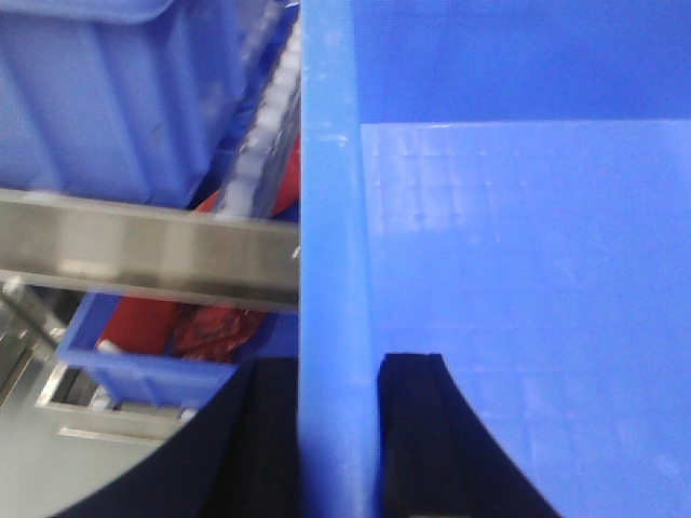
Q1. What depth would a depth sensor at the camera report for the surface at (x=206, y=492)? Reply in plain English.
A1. The surface at (x=206, y=492) sits 6.8 centimeters from the camera.

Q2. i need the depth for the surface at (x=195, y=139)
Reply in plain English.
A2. The surface at (x=195, y=139) sits 38.9 centimeters from the camera.

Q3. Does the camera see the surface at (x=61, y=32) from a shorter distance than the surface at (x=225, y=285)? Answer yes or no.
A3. Yes.

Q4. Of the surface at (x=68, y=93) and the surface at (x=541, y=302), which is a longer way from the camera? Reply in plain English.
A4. Ranking the surface at (x=68, y=93) and the surface at (x=541, y=302) by depth, the farther comes out as the surface at (x=68, y=93).

